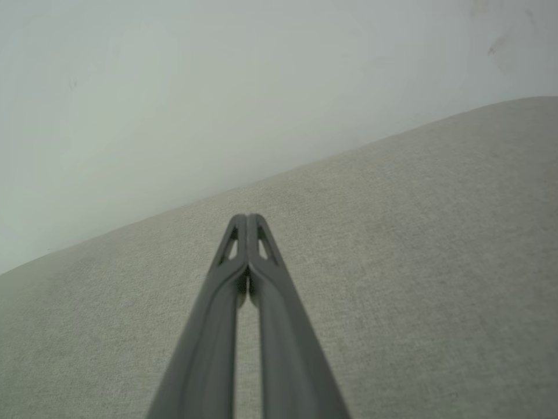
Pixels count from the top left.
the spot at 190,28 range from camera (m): 0.474
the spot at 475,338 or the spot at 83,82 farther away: spot at 83,82
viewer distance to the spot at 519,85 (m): 0.569
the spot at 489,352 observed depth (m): 0.167
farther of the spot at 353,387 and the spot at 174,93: spot at 174,93
